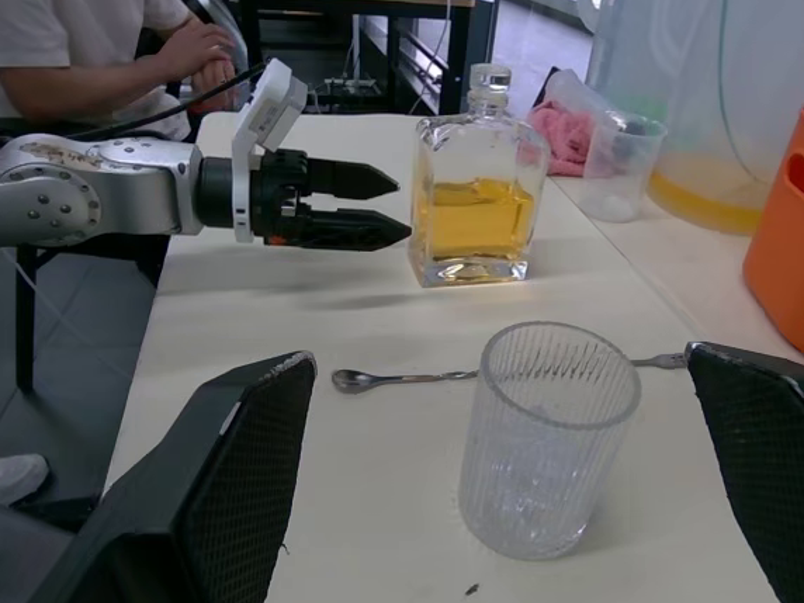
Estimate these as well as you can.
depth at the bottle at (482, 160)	40.0 cm.
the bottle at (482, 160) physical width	9.6 cm.
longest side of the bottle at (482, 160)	16.2 cm.
